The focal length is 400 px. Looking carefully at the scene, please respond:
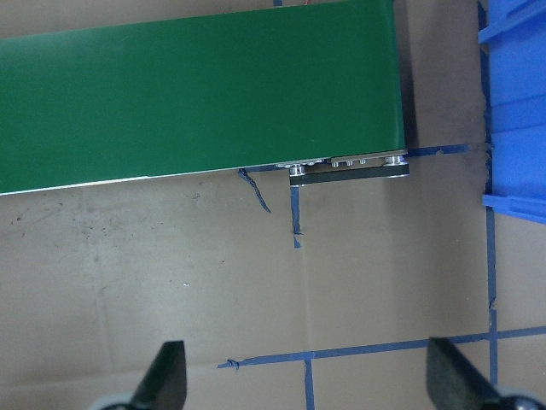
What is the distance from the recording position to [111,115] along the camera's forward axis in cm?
39.4

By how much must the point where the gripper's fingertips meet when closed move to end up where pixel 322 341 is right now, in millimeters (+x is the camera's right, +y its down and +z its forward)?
(49, 113, 338)

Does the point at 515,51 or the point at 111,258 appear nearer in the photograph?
the point at 515,51

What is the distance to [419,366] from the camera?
0.505 metres

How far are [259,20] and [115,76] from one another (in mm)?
152

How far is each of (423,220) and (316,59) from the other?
23.4cm

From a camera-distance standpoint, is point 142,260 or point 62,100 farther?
point 142,260

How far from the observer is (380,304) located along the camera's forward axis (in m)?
0.495

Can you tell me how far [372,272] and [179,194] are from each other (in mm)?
254

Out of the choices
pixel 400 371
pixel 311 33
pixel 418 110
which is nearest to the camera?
pixel 311 33

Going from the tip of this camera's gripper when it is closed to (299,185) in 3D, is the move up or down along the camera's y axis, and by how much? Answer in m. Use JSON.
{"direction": "up", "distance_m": 0.079}

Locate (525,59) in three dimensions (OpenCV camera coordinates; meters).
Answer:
(0.252, -0.146, 0.396)

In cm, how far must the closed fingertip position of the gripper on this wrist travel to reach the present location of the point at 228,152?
27.0

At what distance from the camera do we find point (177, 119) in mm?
395

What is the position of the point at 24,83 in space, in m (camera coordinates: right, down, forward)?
(-0.246, -0.120, 0.388)

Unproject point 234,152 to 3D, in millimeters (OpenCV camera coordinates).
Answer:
(-41, -53, 399)

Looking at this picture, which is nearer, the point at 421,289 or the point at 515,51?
the point at 515,51

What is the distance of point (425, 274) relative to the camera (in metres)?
0.492

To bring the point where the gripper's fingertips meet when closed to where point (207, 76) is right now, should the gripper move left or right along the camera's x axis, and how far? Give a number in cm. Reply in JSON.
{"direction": "left", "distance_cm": 7.8}

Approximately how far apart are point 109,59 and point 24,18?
0.506 ft

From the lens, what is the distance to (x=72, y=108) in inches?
15.43

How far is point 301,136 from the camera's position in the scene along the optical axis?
399 millimetres

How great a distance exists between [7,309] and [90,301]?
4.02 inches

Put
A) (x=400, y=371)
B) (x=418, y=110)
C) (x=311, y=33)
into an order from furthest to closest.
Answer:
(x=400, y=371) → (x=418, y=110) → (x=311, y=33)

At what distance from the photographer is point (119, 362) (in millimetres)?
494

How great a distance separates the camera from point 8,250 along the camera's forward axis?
1.558 ft

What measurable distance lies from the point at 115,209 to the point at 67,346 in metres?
0.183
